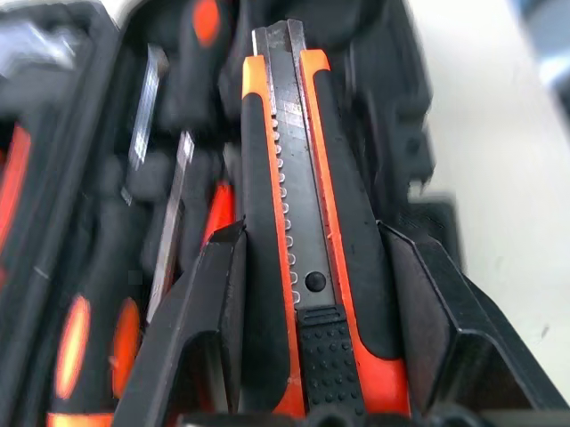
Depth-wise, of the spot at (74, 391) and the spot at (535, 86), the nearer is the spot at (74, 391).
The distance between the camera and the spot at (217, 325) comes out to 5.7 cm.
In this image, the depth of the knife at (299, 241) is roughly 8.8 cm.
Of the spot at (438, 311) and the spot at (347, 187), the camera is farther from the spot at (347, 187).
